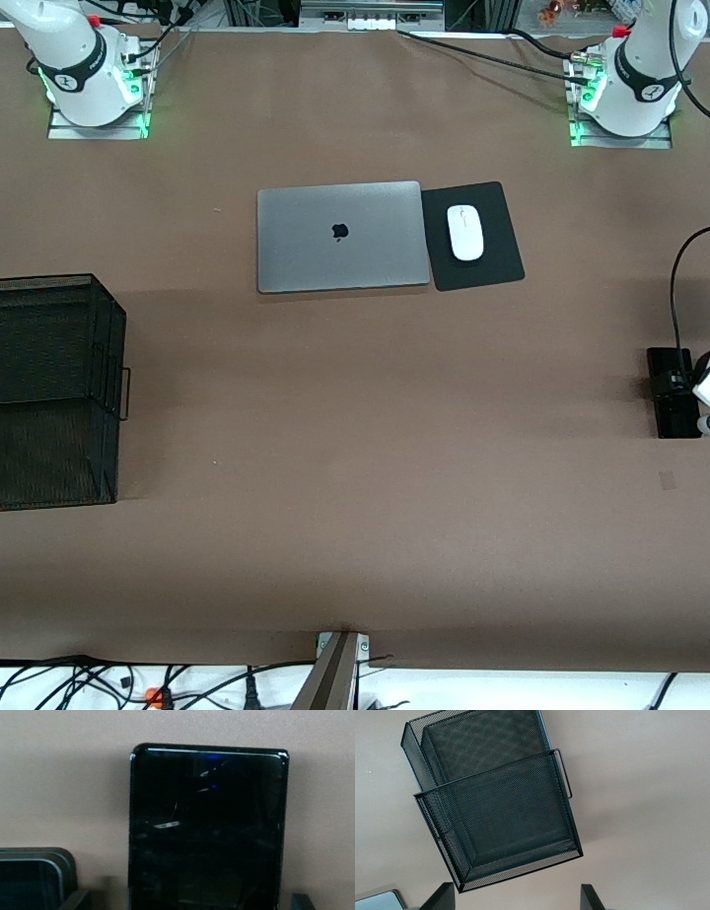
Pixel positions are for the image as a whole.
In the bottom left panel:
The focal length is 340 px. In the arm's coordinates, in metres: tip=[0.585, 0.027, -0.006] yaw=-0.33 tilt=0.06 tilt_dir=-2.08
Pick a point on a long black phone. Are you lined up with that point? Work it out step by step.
Long black phone: pixel (206, 847)
Spot straight below the gripper: (192, 900)
Gap right in the image ~ 0.008 m
Gap up in the image ~ 0.030 m
Image right, in the arm's axes = (cos(yaw), sin(yaw)) = (cos(-0.33), sin(-0.33)) = (0.946, -0.324)
Image up, in the arm's axes = (-sin(yaw), cos(yaw)) = (0.324, 0.946)
Move = gap right * image right + gap up * image up = 0.008 * (0.946, -0.324) + 0.030 * (0.324, 0.946) = (0.017, 0.026) m
Goal = tip + move = (0.585, 0.027) + (0.017, 0.026) = (0.602, 0.053) m
Distance to move = sqrt(0.017**2 + 0.026**2) = 0.031 m
Lined up (within 0.02 m)? 0.031 >= 0.02, so no
